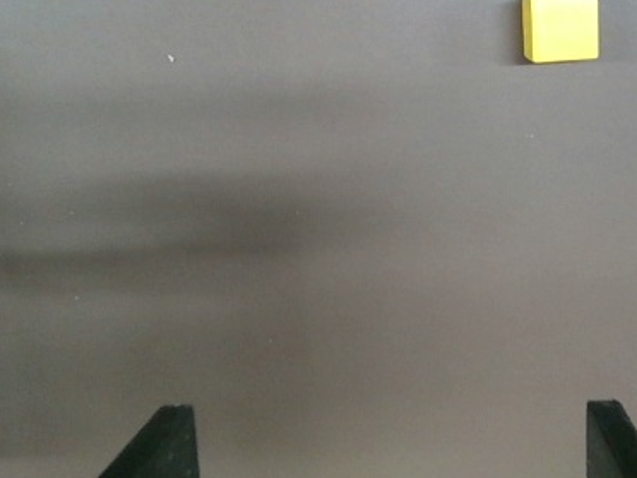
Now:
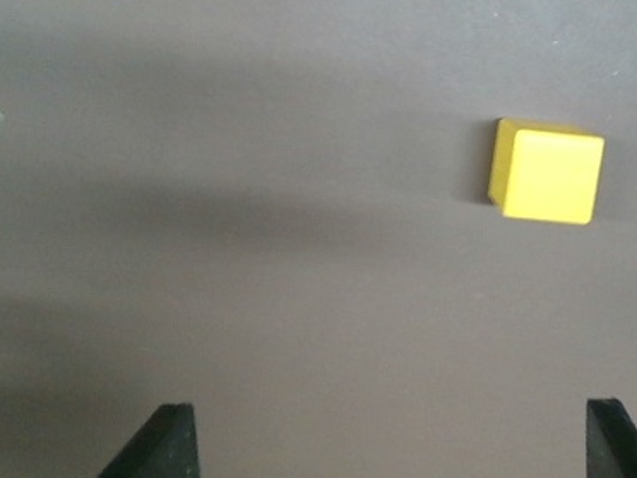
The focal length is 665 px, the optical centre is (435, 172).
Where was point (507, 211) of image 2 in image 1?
[535, 59]
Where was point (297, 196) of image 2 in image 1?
[383, 81]
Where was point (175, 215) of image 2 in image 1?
[301, 110]
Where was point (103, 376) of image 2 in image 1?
[271, 236]
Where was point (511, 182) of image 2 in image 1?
[533, 37]
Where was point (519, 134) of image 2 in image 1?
[533, 0]
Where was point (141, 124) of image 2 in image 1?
[267, 48]
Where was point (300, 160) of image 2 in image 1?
[381, 54]
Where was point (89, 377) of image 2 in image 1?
[262, 238]
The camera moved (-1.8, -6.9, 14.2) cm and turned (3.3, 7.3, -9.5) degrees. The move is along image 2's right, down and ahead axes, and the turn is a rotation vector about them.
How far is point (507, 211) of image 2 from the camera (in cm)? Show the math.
In image 1: (535, 59)
Lens distortion: small
Without the rotation = (535, 59) rotated by (-3.3, -7.3, 9.5) degrees = (463, 110)
Disparity in y = 110 - 211 = -101 px
Pixels from centre = 110 - 172 = -62 px
Depth = (focal length * move down - pixels from centre * move ahead) / disparity = (665 * (-6.9) - (-62) * 14.2) / (-101) = (-4588.5 - (-880.4)) / (-101) = -3708.1 / (-101) = 36.7 cm
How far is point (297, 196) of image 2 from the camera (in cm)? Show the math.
In image 1: (383, 81)
Lens distortion: small
Without the rotation = (383, 81) rotated by (-3.3, -7.3, 9.5) degrees = (310, 104)
Disparity in y = 104 - 196 = -92 px
Pixels from centre = 104 - 172 = -68 px
Depth = (focal length * move down - pixels from centre * move ahead) / disparity = (665 * (-6.9) - (-68) * 14.2) / (-92) = (-4588.5 - (-965.6)) / (-92) = -3622.9 / (-92) = 39.4 cm
